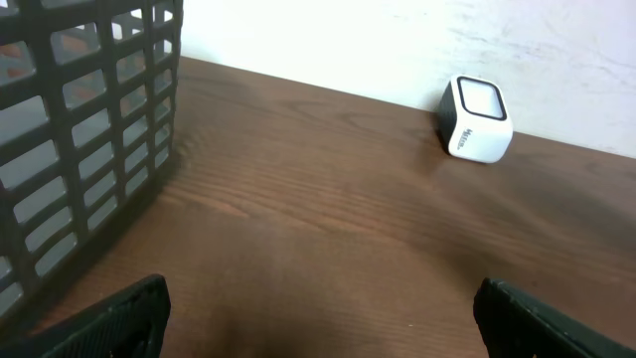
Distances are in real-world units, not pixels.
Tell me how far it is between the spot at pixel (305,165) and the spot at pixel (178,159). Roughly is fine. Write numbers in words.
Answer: one hundred forty-three millimetres
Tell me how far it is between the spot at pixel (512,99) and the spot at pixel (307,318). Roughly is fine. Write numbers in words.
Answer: five hundred fifty-one millimetres
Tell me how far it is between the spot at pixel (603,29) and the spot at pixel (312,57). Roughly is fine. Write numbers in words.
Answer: four hundred sixty-one millimetres
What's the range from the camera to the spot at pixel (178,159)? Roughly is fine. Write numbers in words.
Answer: three hundred fifty-two millimetres
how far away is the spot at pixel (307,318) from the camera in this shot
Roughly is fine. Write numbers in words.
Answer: two hundred forty-two millimetres
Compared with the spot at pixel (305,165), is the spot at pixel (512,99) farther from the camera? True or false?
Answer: true
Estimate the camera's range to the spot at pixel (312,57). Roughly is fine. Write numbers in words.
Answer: five hundred sixty millimetres
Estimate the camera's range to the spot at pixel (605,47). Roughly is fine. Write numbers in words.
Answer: five hundred fifteen millimetres
